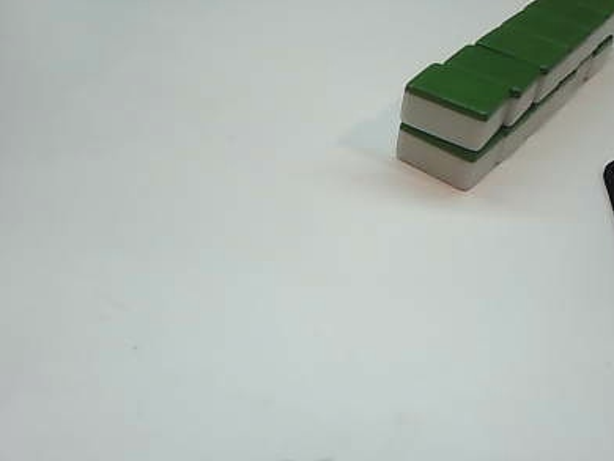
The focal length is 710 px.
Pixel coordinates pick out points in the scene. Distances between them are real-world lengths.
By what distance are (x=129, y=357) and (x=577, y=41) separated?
29.2 cm

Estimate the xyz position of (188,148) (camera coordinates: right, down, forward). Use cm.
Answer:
(-5.8, -4.0, 35.6)

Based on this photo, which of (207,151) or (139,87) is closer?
(207,151)

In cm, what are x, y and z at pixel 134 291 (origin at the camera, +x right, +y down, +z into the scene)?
(-6.6, 2.3, 28.1)

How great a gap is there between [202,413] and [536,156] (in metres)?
0.230

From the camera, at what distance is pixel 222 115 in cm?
38.2

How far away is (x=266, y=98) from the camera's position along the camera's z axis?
40.1 cm

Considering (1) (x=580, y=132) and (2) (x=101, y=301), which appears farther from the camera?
(1) (x=580, y=132)

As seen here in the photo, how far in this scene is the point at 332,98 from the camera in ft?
1.334

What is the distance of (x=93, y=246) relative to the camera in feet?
0.978

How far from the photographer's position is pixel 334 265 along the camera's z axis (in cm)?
29.9

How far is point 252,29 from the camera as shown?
1.536ft

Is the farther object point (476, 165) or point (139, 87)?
point (139, 87)

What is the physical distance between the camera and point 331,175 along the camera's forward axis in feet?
1.143

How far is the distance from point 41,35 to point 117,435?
28.9cm

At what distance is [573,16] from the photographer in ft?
1.359

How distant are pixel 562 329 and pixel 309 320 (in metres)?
0.101

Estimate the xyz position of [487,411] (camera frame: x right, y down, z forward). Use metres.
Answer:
(0.063, 0.063, 0.247)

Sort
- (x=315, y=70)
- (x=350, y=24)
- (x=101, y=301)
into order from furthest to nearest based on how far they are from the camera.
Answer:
(x=350, y=24), (x=315, y=70), (x=101, y=301)

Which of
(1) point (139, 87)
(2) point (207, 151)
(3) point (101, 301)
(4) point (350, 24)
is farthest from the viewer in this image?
(4) point (350, 24)

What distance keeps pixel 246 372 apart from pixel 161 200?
0.104m

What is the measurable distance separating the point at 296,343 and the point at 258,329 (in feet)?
0.051

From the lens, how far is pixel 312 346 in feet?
0.866
